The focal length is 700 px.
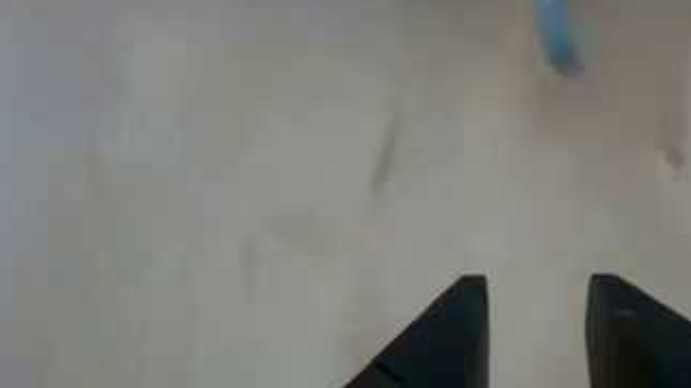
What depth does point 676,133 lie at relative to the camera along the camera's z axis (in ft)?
0.654

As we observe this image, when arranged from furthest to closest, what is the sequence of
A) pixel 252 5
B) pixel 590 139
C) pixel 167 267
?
1. pixel 252 5
2. pixel 167 267
3. pixel 590 139

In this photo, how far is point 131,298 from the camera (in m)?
0.234

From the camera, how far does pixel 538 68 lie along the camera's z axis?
0.219 m

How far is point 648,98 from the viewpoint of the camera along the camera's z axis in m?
0.205

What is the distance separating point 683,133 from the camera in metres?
0.199

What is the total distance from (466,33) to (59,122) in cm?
14.4

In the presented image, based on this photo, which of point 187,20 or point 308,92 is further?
point 187,20

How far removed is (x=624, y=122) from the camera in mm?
205

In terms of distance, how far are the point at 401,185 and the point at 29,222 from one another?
0.413 feet

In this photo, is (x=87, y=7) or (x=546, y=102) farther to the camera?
(x=87, y=7)

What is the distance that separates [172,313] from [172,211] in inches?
1.30

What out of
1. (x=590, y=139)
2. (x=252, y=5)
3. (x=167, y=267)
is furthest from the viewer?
(x=252, y=5)

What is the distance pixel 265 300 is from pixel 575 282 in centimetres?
9.3

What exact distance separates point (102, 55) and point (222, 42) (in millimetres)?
44

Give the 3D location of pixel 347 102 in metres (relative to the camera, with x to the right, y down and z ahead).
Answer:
(0.002, -0.030, 0.234)

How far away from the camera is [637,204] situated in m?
0.197

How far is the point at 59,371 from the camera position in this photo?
0.764 ft

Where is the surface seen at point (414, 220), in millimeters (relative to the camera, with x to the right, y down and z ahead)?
(22, 8, 215)

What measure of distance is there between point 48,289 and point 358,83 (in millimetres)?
119

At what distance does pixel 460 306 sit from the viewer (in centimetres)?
9.3

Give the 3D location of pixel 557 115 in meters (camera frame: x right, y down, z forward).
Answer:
(0.066, -0.024, 0.212)
